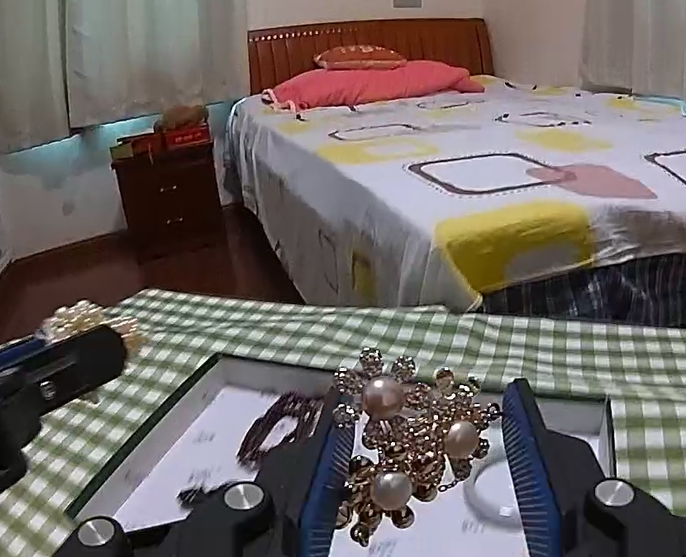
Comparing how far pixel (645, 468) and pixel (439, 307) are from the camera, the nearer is pixel (645, 468).
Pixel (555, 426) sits 0.336 m from the camera.
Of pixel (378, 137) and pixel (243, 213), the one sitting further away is pixel (243, 213).
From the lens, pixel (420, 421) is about 0.118 m away.
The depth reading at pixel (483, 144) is 0.961 m.
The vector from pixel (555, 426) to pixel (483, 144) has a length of 0.741 m.
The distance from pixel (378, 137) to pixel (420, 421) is 1.105 m.
